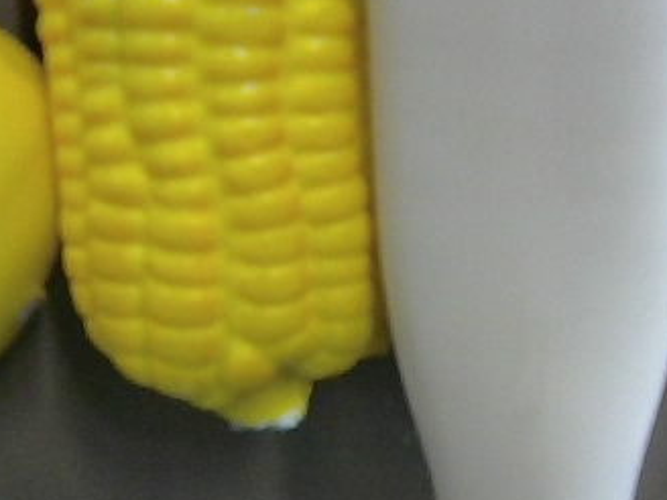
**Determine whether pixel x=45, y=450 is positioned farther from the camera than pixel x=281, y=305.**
Yes.

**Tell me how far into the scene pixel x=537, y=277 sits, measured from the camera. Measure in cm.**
10.8

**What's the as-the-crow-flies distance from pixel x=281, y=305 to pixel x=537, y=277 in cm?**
3.4

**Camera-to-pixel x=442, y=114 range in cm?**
10.8

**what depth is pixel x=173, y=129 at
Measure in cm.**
11.8

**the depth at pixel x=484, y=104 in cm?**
10.5

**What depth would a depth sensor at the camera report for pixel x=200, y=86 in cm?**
11.6

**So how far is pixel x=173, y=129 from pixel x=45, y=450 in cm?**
8.3

